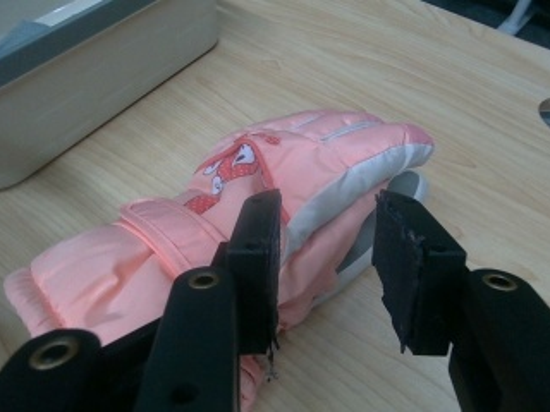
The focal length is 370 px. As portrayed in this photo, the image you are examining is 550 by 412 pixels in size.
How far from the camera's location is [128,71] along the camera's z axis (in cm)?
29.6

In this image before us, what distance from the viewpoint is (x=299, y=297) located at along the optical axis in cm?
17.7

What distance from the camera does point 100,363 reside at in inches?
2.18

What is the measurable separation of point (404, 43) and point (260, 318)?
1.204 ft

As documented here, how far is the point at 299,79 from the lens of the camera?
1.105 ft

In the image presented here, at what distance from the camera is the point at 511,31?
1.35 metres

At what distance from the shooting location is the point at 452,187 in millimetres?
268

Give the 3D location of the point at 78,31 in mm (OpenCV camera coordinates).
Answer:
(-126, -112, 243)

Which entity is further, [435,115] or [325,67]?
[325,67]

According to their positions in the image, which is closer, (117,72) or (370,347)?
(370,347)

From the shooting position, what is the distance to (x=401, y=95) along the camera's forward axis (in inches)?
12.72

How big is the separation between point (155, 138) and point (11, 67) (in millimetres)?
101

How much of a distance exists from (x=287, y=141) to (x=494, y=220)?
0.17 metres

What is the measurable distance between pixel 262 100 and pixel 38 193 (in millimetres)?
185

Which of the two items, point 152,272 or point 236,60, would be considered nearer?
point 152,272

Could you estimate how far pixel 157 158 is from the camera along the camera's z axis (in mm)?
290

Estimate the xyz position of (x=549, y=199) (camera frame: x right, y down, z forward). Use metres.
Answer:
(0.199, -0.004, 0.260)

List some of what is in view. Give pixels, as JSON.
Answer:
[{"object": "glove", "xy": [272, 182]}]
